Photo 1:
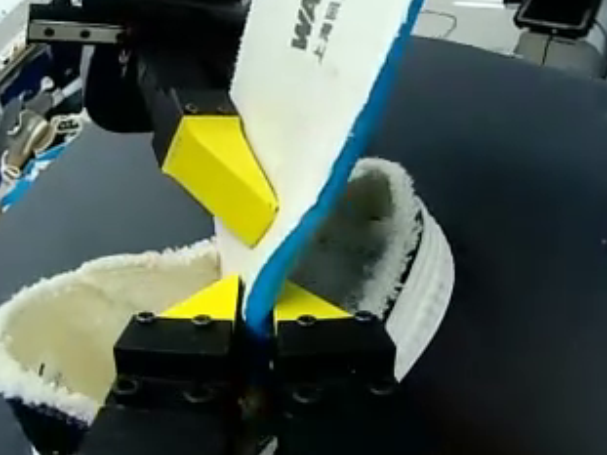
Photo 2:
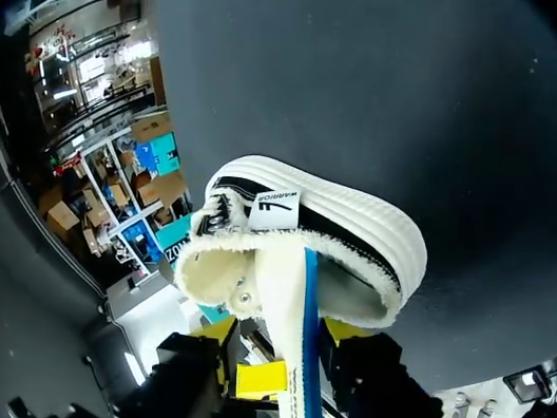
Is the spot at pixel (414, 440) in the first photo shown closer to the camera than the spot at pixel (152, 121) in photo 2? yes
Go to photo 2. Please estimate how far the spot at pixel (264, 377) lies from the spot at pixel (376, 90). roughly 18.2 centimetres
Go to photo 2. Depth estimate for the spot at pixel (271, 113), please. roughly 18.4 centimetres
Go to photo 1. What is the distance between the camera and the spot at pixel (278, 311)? roughly 10.9 centimetres
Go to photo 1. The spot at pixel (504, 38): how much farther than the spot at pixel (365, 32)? roughly 122.8 centimetres
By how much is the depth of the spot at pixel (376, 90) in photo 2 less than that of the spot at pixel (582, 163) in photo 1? 6.7 centimetres
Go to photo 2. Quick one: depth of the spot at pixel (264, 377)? roughly 10.8 centimetres
